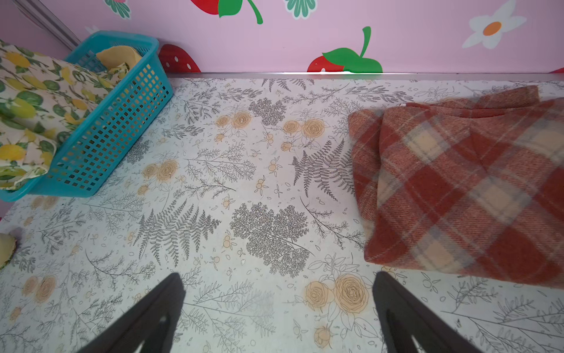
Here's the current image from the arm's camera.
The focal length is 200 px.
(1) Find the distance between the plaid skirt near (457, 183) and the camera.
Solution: ~23.3cm
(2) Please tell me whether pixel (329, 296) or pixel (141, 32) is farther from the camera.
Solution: pixel (141, 32)
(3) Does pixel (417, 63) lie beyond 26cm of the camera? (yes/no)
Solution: yes
